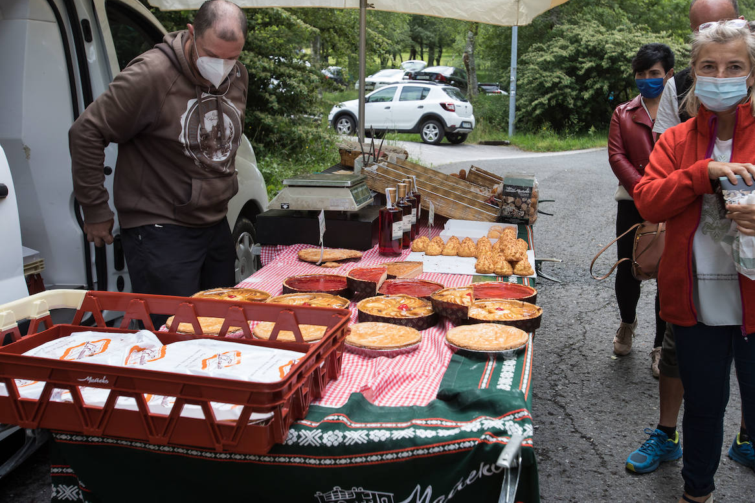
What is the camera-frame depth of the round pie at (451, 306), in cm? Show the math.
Opposite edges: (430, 300), (472, 300)
True size across the line of sight ≈ 16.1 cm
Apparent size = 472 - 430 = 42 px
Focal length ≈ 650 px
Depth = focal length * true size / apparent size = 650 * 16.1 / 42 = 249.2 cm
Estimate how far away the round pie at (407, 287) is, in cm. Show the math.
Opposite edges: (383, 282), (442, 288)
True size across the line of sight ≈ 26.0 cm
Apparent size = sqrt((442 - 383)^2 + (288 - 282)^2) = 59 px
Depth = focal length * true size / apparent size = 650 * 26.0 / 59 = 286.4 cm
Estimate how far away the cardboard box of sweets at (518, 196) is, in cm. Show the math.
Opposite edges: (518, 174), (518, 223)
True size across the line of sight ≈ 32.5 cm
Apparent size = 223 - 174 = 49 px
Depth = focal length * true size / apparent size = 650 * 32.5 / 49 = 431.1 cm
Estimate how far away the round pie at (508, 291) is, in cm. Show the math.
Opposite edges: (472, 289), (536, 294)
True size across the line of sight ≈ 27.9 cm
Apparent size = sqrt((536 - 472)^2 + (294 - 289)^2) = 64 px
Depth = focal length * true size / apparent size = 650 * 27.9 / 64 = 283.4 cm
